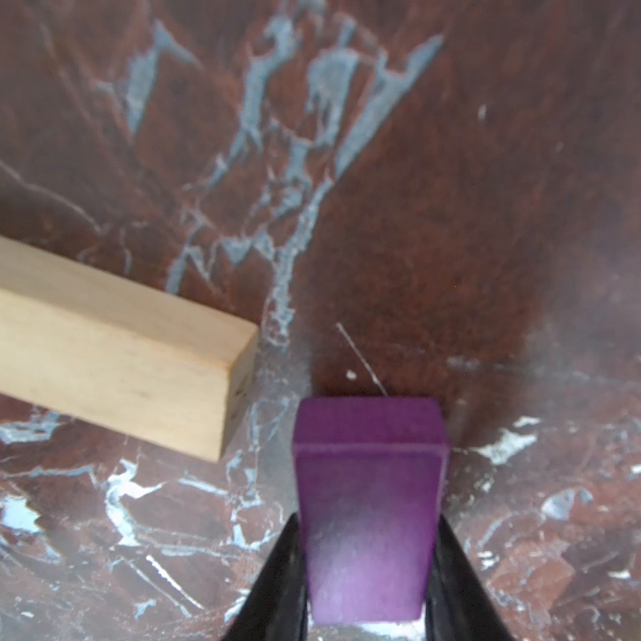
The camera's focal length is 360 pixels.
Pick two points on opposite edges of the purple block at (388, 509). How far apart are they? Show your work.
Physical size ≈ 2.8 cm
Opposite edges: (300, 511), (438, 508)
Apparent size = sqrt((438 - 300)^2 + (511 - 508)^2) = 138 px
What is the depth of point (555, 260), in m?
0.061
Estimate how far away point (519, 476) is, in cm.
8.5
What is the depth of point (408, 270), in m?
0.065
